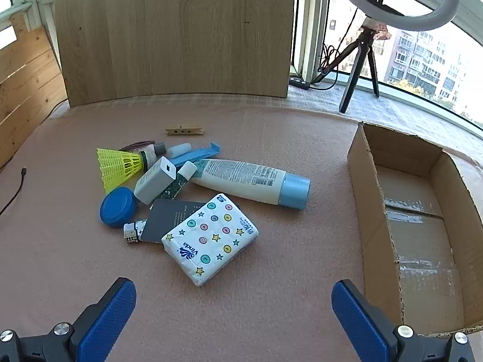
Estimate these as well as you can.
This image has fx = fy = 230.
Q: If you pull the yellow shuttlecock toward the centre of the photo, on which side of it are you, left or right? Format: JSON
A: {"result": "right"}
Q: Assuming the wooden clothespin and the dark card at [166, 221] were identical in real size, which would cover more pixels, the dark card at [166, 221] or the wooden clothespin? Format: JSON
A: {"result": "the dark card"}
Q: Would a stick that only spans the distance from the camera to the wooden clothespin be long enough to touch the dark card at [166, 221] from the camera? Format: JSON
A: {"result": "yes"}
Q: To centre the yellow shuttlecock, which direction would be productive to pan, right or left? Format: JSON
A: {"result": "left"}
